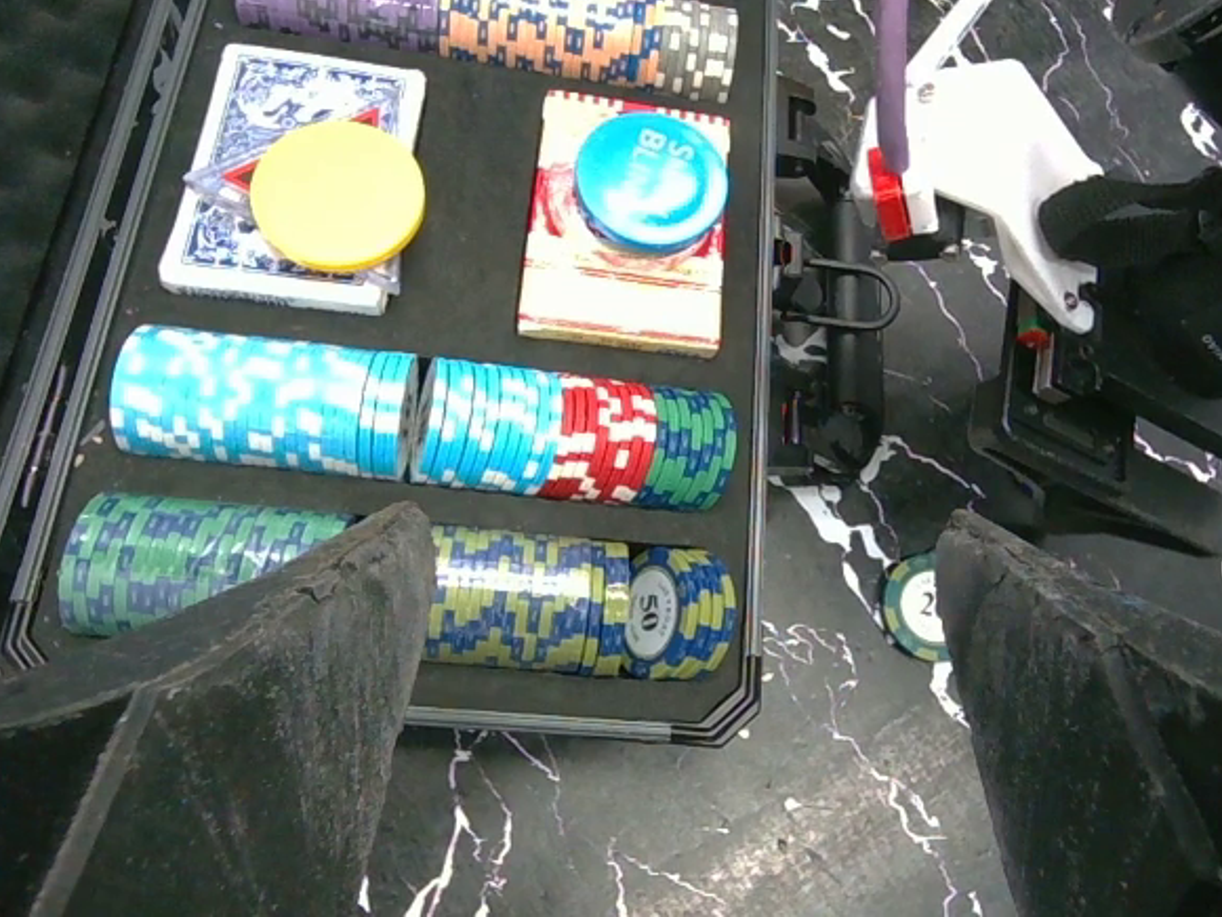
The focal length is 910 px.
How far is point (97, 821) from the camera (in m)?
0.066
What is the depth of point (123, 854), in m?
0.069
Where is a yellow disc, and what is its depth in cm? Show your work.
Location: (337, 192)
Edges: (251, 196), (423, 196)
Apparent span = 423 - 251 = 172 px
Physical span: about 5.0 cm
Depth = focal length * physical span / apparent span = 910 * 5.0 / 172 = 26.5 cm
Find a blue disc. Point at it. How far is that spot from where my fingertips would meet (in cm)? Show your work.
Where the fingertips would meet: pixel (682, 529), depth: about 14.9 cm
Blue disc: pixel (655, 186), depth: about 29.2 cm
Ahead = object depth - fingertip depth = 29.2 - 14.9 = 14.3 cm
Right of the fingertips: about -1.1 cm
Down from the fingertips: about -9.3 cm
Distance = sqrt(ahead^2 + right^2 + down^2) = sqrt(14.3^2 + (-1.1)^2 + (-9.3)^2) = 17.1 cm
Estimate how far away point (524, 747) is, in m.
0.302
